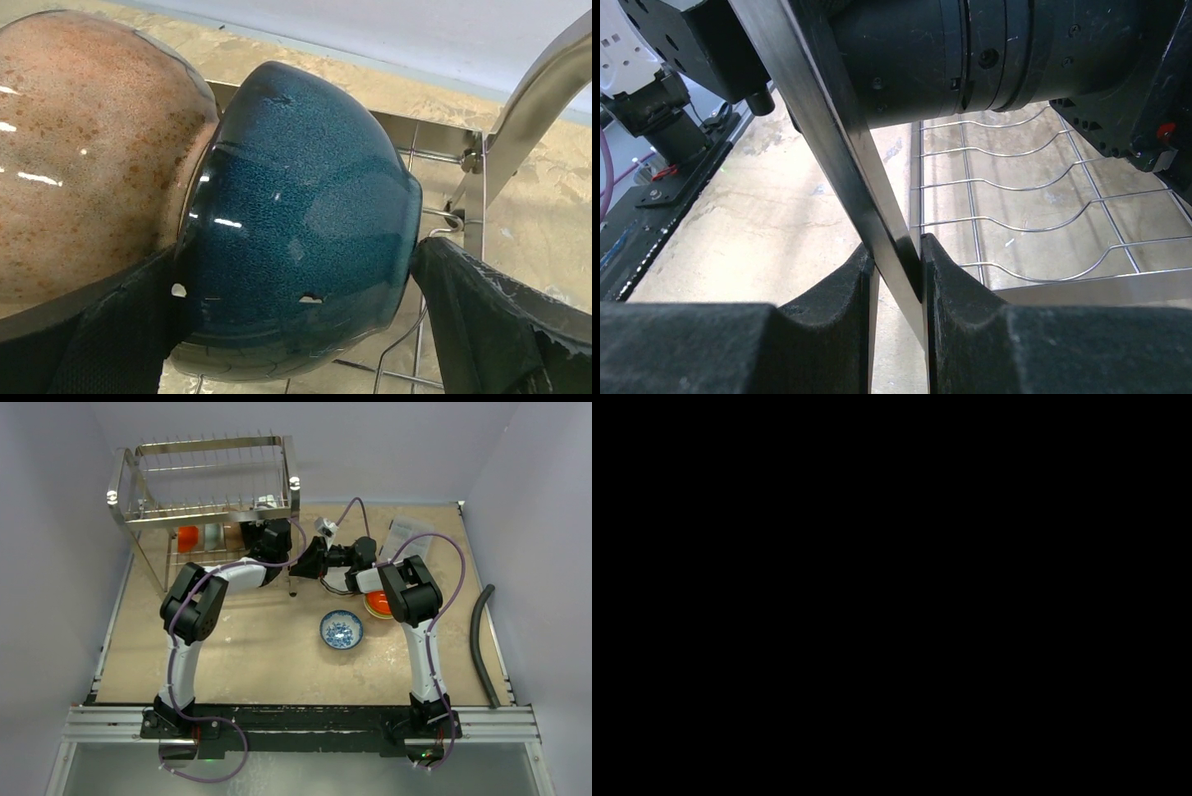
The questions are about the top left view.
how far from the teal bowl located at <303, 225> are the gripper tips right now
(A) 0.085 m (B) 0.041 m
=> B
